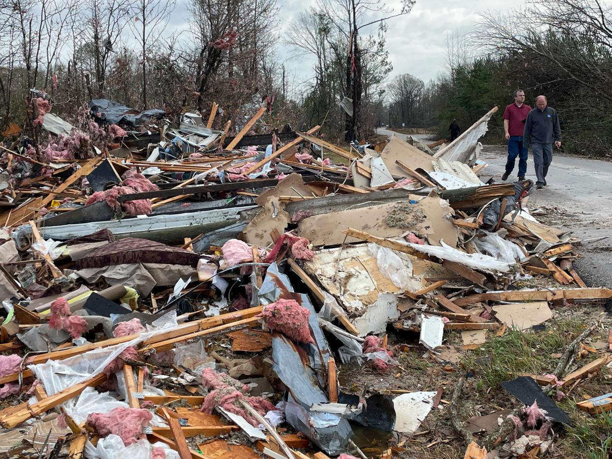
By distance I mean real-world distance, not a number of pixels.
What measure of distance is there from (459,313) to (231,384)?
227 centimetres

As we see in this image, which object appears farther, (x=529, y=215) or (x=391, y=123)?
(x=391, y=123)

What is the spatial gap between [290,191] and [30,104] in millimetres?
6287

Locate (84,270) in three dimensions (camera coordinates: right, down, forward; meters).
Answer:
(-2.25, 0.41, 4.67)

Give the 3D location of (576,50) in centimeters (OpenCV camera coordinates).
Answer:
(1138, -753, 1934)

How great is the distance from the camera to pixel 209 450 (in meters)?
2.51

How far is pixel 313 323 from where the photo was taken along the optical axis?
357 cm

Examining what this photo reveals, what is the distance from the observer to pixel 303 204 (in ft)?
18.6

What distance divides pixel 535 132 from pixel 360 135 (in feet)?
44.0

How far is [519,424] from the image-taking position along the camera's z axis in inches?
105

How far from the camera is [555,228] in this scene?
21.3 ft

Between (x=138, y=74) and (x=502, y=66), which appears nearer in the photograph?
(x=138, y=74)

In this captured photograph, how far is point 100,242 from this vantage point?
5250 millimetres

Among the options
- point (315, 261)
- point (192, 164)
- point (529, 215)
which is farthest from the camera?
point (192, 164)

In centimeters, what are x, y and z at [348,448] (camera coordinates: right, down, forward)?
(24, 123, 258)

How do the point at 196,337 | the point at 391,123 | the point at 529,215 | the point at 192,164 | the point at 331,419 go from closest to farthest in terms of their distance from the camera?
the point at 331,419 < the point at 196,337 < the point at 529,215 < the point at 192,164 < the point at 391,123

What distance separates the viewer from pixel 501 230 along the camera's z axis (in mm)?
5910

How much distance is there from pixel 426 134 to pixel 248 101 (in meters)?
33.8

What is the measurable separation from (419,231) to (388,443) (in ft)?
9.62

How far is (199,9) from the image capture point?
1603cm

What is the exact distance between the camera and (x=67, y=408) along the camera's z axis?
2619mm

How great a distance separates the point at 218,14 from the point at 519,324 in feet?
49.5

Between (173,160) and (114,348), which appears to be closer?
(114,348)
